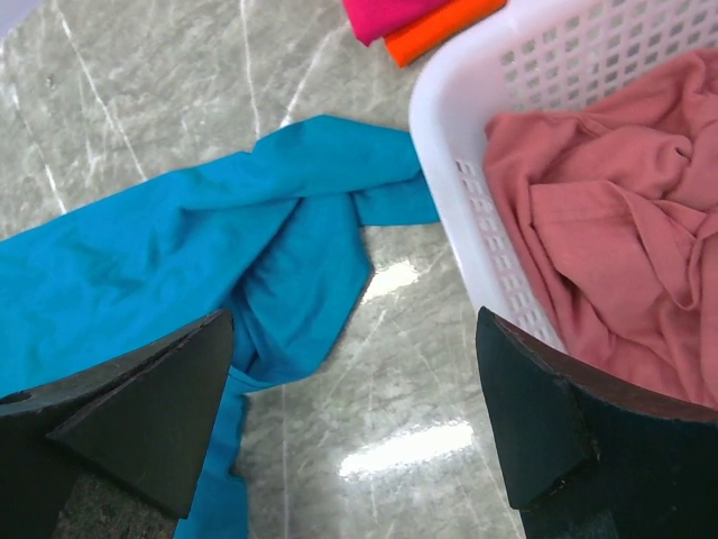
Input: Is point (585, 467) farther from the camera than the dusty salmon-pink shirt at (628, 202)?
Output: no
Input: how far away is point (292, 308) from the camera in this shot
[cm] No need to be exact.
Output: 35
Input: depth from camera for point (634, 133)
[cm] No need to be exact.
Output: 23
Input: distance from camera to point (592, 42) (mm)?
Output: 214
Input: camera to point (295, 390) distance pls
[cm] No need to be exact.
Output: 35
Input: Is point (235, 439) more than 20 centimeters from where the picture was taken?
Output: yes
